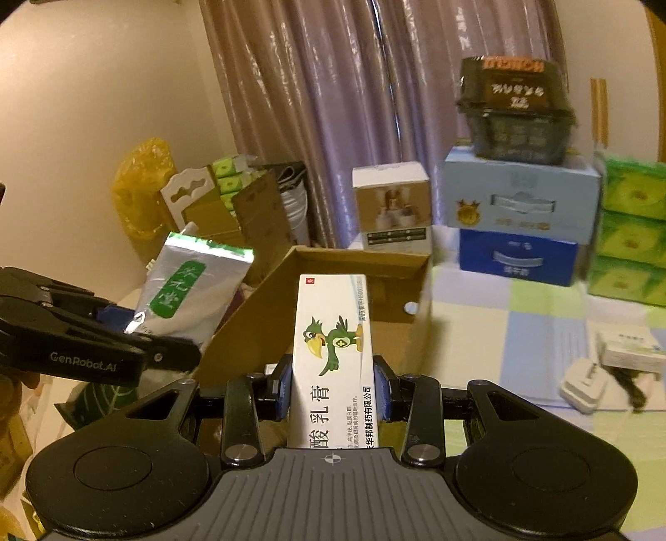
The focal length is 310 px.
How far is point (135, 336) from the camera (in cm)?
14.4
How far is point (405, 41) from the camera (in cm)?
104.9
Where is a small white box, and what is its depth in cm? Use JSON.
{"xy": [334, 406], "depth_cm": 11.8}
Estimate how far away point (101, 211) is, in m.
1.167
